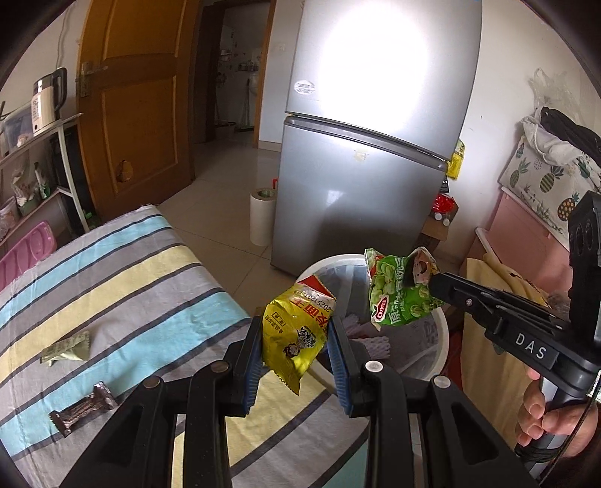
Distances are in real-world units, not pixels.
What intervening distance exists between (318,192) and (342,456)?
65.0 centimetres

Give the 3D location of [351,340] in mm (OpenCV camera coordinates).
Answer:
(23, 34, 95)

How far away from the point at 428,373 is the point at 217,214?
1.26 meters

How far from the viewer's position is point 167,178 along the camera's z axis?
1245 mm

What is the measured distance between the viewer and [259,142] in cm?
229.3

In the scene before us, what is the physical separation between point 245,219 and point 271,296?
55.4 cm

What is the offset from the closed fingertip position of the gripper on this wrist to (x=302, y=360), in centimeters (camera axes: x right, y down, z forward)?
(0.3, 1.2, -2.7)

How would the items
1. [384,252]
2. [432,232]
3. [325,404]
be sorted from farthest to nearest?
[432,232] → [384,252] → [325,404]

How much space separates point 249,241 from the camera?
1.11 m

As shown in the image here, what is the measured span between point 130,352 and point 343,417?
0.662 ft

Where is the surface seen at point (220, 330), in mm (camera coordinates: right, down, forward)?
(-73, 64, 204)

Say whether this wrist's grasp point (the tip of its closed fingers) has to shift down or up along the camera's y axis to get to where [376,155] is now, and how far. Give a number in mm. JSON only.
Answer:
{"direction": "up", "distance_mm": 318}

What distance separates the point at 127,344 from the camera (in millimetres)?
169

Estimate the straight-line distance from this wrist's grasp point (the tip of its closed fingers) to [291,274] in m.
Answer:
0.83

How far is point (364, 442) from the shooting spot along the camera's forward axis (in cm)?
14.0

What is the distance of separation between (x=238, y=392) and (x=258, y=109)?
2.62 meters

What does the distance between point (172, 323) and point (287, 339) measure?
0.513 feet

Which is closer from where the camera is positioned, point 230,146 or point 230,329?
point 230,329

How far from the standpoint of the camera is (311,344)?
0.11 meters

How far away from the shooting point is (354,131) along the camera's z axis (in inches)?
20.72

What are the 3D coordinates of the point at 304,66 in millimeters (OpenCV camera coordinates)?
(16, -520, 448)

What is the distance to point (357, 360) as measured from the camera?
82 mm

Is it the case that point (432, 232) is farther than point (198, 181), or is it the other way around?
point (198, 181)

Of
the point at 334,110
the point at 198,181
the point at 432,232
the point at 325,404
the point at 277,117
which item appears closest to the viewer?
the point at 325,404

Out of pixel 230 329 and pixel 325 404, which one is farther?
pixel 230 329

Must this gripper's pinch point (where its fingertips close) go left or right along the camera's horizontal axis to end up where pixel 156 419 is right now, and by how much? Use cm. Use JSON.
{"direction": "left", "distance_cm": 4.3}

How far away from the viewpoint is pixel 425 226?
0.89 metres
